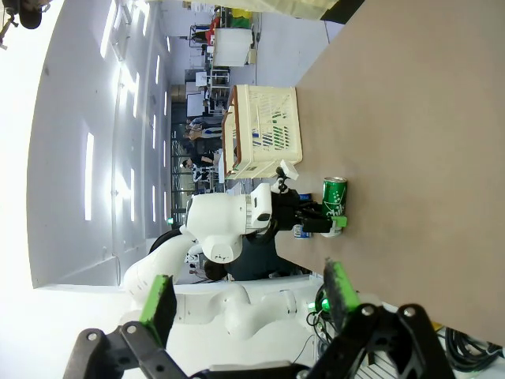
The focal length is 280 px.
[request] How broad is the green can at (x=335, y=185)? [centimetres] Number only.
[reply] 5.3
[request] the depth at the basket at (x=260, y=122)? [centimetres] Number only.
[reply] 85.1
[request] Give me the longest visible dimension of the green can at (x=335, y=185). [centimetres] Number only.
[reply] 8.9
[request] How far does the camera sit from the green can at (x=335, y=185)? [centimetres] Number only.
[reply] 60.6
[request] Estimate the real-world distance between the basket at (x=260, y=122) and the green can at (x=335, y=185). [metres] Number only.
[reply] 0.354
